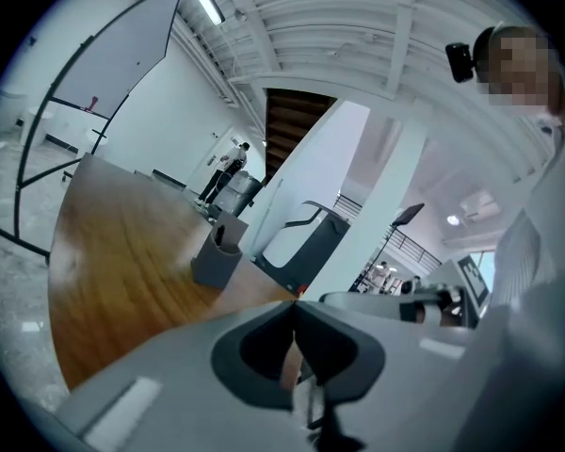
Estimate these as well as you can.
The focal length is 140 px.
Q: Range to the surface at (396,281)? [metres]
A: 4.472
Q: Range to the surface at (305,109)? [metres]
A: 1.878
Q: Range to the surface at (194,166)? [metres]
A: 2.945
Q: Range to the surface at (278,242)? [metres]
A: 1.443
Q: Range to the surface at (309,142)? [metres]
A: 1.303
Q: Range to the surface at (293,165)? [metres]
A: 1.297
